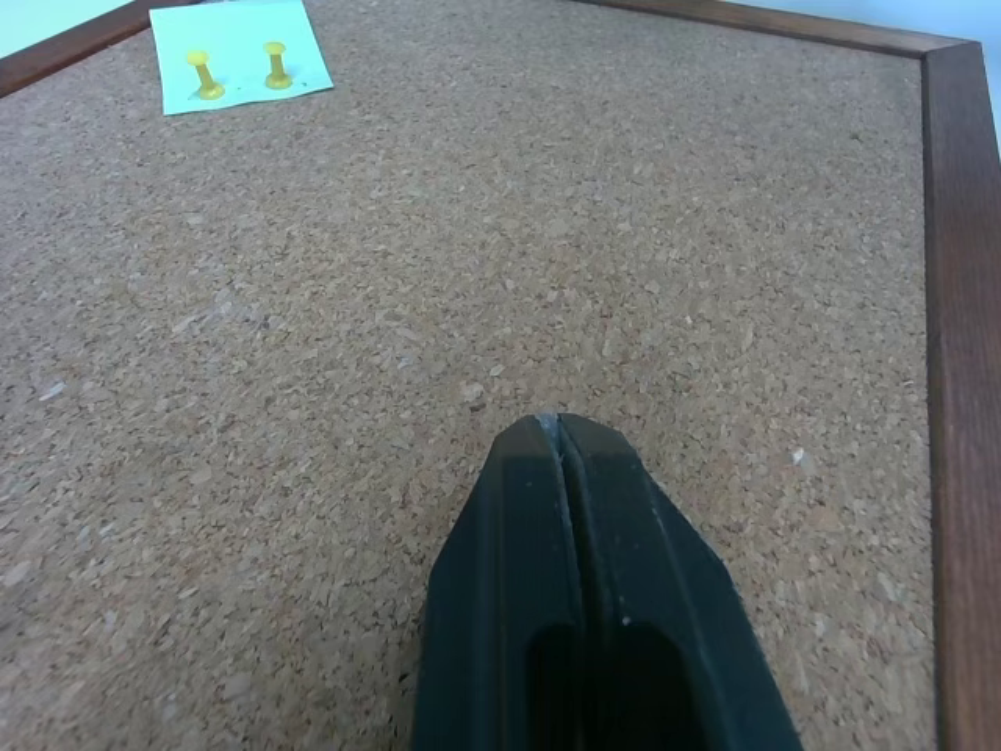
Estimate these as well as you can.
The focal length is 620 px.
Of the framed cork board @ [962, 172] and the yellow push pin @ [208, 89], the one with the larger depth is the yellow push pin.
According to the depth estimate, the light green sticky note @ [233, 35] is 8 in from the camera.
